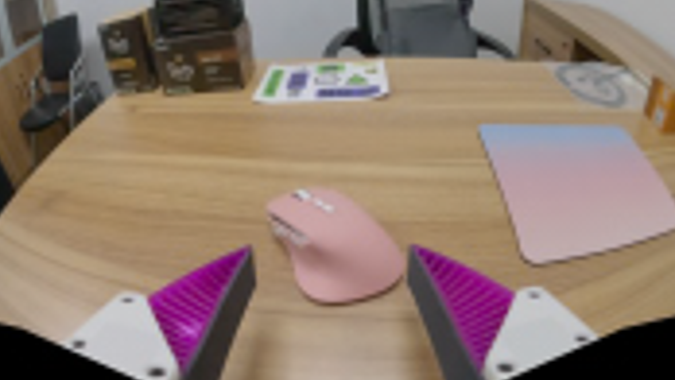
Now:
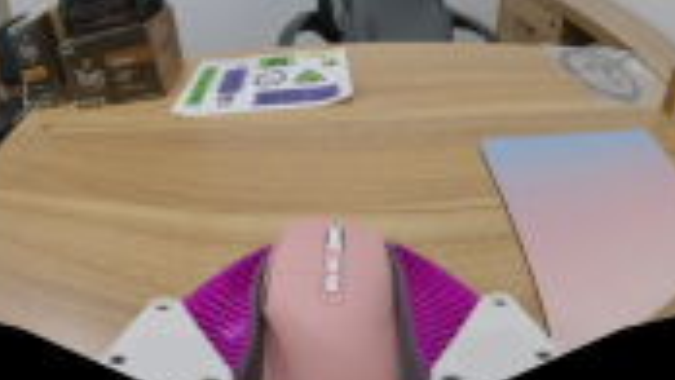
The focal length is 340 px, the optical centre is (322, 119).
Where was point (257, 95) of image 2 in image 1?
[318, 90]
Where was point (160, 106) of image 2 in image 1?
[241, 96]
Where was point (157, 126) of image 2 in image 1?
[240, 108]
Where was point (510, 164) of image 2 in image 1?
[498, 141]
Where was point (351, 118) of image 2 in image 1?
[387, 108]
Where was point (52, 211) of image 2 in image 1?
[154, 164]
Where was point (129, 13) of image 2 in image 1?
[220, 23]
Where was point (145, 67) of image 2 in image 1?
[230, 65]
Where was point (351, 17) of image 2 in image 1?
[387, 36]
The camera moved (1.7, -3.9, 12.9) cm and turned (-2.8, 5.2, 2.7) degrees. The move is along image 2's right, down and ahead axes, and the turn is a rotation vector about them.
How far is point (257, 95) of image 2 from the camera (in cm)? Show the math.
In image 1: (318, 90)
Lens distortion: small
Without the rotation = (318, 90) rotated by (2.8, -5.2, -2.7) degrees = (285, 74)
Disparity in x = 285 − 257 = 28 px
Pixels from centre = 285 − 322 = -37 px
Depth = (focal length × move right − pixels from centre × move ahead) ÷ disparity = (340 × 1.7 − (-37) × 12.9) ÷ 28 = (578 − (-477.3)) ÷ 28 = 1055.3 ÷ 28 = 37.7 cm
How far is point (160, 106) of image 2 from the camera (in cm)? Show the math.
In image 1: (241, 96)
Lens distortion: too large to triangulate
Estimated depth ≈ 37.0 cm
